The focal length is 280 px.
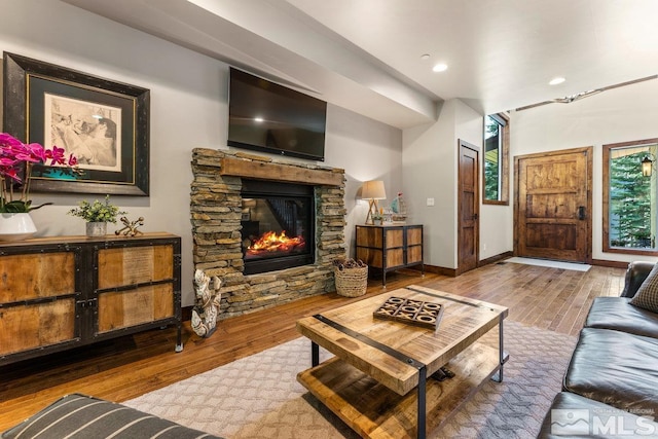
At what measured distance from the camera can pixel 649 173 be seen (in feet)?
15.7

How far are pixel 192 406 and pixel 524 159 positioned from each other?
7.18m

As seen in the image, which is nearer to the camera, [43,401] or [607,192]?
[43,401]

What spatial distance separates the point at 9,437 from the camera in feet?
1.89

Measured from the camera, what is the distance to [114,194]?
2.25 metres

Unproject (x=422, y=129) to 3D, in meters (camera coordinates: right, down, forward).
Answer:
(1.56, -1.51, 4.71)

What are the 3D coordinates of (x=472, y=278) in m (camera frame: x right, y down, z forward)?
(2.17, 0.89, 4.25)

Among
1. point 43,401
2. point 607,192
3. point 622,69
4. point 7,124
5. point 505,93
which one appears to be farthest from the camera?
point 607,192

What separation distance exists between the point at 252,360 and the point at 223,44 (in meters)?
2.63

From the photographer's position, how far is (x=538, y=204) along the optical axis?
6.03 meters

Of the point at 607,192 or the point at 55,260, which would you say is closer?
the point at 55,260

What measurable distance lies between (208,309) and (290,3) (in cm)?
261

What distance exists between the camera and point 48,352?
1.66 m

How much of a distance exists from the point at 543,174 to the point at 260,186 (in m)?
5.99

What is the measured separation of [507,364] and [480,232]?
3.62 metres

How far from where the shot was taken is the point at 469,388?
1.42 metres

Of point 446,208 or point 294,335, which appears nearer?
point 294,335

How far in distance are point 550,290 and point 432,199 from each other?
195cm

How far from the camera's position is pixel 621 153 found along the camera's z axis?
5059 mm

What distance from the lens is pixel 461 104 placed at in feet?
14.5

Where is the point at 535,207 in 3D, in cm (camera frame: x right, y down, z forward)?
(445, -27, 607)

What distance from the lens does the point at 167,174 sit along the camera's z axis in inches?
98.7

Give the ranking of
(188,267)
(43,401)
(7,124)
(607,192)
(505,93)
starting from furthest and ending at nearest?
(607,192) > (505,93) > (188,267) > (7,124) > (43,401)
